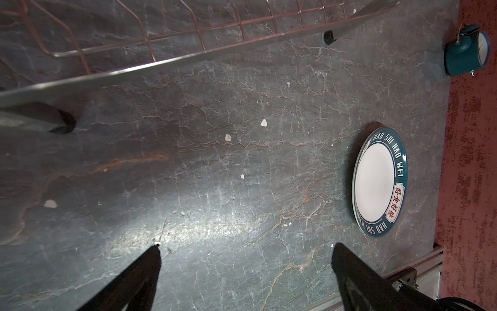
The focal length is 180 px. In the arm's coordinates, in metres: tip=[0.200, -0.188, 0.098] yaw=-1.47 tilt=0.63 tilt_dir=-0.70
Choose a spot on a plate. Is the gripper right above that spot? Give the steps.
Plate: pixel (380, 171)
Going straight down, the gripper lands at: (201, 205)
Offset right in the image: about 0.329 m
Offset up in the image: about 0.013 m
Image right, in the arm's axes = (cos(yaw), sin(yaw)) = (cos(-1.47), sin(-1.47)) = (0.101, -0.995)
Image up, in the arm's axes = (-sin(yaw), cos(yaw)) = (0.995, 0.101)
Move = offset right * image right + offset up * image up = 0.329 * (0.101, -0.995) + 0.013 * (0.995, 0.101) = (0.046, -0.326) m
New position = tip + move = (0.200, -0.188) + (0.046, -0.326) = (0.246, -0.514) m
Length of the move = sqrt(0.046^2 + (-0.326)^2) = 0.329 m
Lined up (within 0.02 m)? 0.329 >= 0.02, so no
